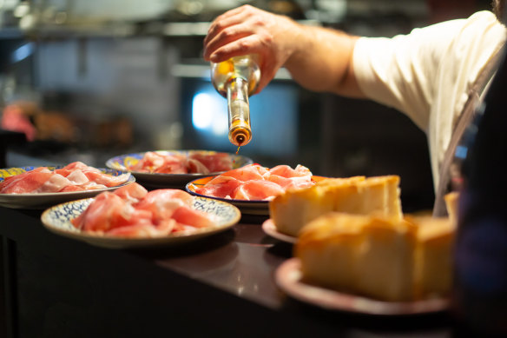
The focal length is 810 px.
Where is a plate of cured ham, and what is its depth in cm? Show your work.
Location: (140, 218)
Edges: (41, 220), (239, 215)
Size in the image = sqrt((239 - 41)^2 + (220 - 215)^2) = 198 px
Actual size ≈ 20.8 cm
Depth = focal length * actual size / size in the image = 810 * 20.8 / 198 = 85.1 cm
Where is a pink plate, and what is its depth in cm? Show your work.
Location: (346, 300)
Edges: (275, 279), (444, 310)
Size in the image = sqrt((444 - 275)^2 + (310 - 279)^2) = 172 px
Actual size ≈ 13.9 cm
Depth = focal length * actual size / size in the image = 810 * 13.9 / 172 = 65.5 cm
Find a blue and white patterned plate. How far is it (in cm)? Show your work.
Location: (75, 208)
Edges: (44, 225), (239, 220)
Size in the image = sqrt((239 - 44)^2 + (225 - 220)^2) = 195 px
Actual size ≈ 20.8 cm
Depth = focal length * actual size / size in the image = 810 * 20.8 / 195 = 86.4 cm
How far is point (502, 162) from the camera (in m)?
0.630
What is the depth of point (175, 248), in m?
0.836
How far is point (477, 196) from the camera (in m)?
0.634
